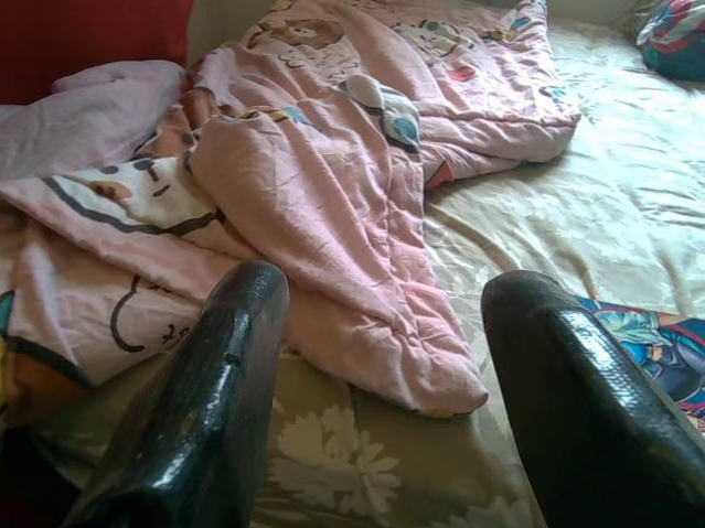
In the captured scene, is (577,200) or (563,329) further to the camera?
(577,200)

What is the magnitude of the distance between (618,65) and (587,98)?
0.314 meters

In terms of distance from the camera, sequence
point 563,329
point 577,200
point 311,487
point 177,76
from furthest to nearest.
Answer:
1. point 177,76
2. point 577,200
3. point 311,487
4. point 563,329

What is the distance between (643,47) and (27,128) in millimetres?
1276

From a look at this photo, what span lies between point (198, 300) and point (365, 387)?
0.141 meters

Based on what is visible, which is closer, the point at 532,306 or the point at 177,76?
the point at 532,306

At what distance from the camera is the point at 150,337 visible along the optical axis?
0.320 metres

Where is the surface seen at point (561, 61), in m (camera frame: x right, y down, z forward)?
(0.488, -0.477, 1.023)

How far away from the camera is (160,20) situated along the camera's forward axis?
624 millimetres

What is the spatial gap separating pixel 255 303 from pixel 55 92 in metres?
0.533

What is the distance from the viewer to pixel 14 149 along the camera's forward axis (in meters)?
0.398

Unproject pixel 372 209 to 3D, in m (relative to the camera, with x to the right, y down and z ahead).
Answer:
(0.018, -0.051, 0.418)

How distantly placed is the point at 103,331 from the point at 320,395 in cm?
16.0

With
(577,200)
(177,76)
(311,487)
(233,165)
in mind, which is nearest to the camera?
(311,487)

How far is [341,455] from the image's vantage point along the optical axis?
1.029 feet

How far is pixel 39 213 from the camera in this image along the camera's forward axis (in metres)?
0.324

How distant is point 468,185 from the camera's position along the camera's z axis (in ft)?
1.795

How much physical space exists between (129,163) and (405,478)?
0.359m

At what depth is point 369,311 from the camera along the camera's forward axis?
0.317 meters

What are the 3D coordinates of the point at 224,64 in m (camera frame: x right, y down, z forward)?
(-0.198, -0.308, 0.676)

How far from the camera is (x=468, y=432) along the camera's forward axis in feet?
1.030

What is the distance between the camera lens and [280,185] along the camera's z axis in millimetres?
359

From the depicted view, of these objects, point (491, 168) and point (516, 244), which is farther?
point (491, 168)
